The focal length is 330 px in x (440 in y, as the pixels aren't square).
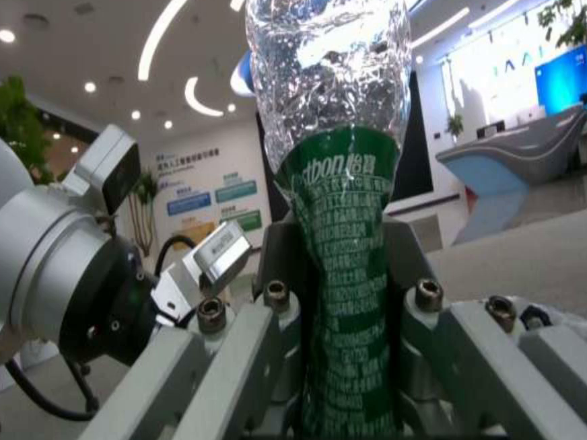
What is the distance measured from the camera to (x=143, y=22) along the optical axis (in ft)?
13.04

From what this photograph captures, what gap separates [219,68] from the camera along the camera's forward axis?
17.267 feet

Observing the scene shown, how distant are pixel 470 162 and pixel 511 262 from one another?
4.69m

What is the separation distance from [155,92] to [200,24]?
160.0cm

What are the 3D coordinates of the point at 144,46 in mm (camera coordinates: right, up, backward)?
(-1971, 1727, -4343)

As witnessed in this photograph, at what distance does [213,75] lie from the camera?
5410 millimetres

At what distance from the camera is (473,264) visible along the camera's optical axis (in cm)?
199.0

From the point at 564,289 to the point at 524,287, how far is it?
152 mm

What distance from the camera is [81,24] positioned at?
377.0 cm

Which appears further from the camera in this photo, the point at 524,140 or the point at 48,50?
the point at 524,140

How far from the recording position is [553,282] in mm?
1410

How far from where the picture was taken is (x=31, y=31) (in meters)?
3.70

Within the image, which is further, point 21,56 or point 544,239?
point 21,56

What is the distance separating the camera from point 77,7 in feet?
11.67

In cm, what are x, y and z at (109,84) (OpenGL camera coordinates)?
(-273.7, 151.4, -489.6)

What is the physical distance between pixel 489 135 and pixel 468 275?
16.796 feet

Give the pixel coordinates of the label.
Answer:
(340, 296)

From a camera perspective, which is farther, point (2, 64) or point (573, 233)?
point (2, 64)
